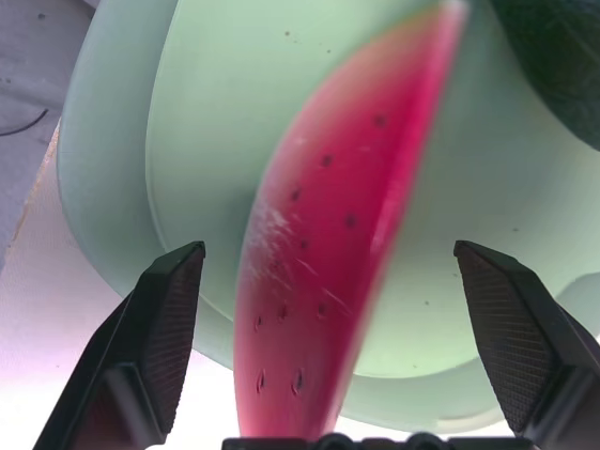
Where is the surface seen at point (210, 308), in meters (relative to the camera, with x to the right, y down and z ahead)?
(-0.033, 0.031, 0.156)

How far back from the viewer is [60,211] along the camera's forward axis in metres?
0.147

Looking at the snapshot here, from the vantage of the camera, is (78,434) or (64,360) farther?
(64,360)

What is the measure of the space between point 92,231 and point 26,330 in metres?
0.049

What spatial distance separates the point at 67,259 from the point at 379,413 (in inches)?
5.21

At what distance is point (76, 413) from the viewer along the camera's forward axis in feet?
0.226

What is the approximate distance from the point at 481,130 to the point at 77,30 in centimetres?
30.8

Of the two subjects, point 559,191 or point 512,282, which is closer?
point 512,282

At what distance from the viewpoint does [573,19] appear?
114 millimetres

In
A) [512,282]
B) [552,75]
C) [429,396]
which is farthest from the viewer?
[429,396]

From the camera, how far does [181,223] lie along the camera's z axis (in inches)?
5.83

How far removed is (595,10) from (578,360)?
0.090 metres

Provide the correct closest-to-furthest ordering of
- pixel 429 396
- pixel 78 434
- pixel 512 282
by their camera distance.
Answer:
pixel 78 434, pixel 512 282, pixel 429 396

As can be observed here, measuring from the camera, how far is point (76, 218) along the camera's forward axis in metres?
0.147

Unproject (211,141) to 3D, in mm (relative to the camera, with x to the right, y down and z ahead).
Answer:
(-30, -28, 141)

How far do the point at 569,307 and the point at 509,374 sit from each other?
0.092 metres

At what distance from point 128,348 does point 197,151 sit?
79mm

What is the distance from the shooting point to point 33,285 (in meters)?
0.153

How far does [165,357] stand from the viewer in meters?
0.091

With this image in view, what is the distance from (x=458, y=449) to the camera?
2.37 inches

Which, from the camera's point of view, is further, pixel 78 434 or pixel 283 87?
pixel 283 87

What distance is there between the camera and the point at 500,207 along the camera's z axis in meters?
0.151

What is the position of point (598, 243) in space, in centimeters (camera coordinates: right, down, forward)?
(11.0, 0.7, 15.5)
